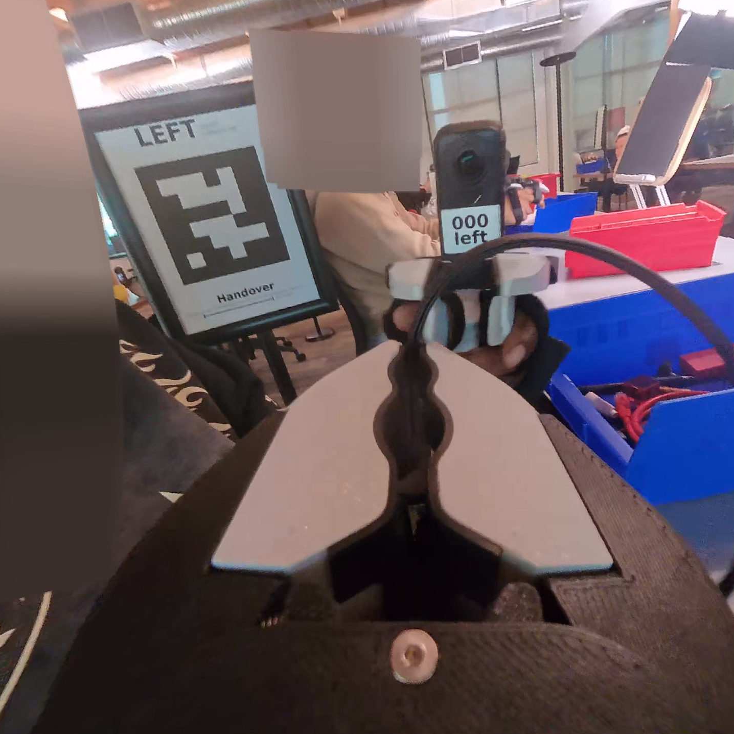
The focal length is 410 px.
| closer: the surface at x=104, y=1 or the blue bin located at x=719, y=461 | The blue bin located at x=719, y=461. |
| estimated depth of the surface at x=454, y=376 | 10.6cm. |
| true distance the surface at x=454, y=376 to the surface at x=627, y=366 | 43.5cm. |
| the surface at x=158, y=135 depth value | 55.9cm. |
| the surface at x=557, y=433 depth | 8.6cm. |
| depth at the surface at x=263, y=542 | 6.9cm. |
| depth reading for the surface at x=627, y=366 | 44.2cm. |
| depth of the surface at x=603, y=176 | 405.1cm. |
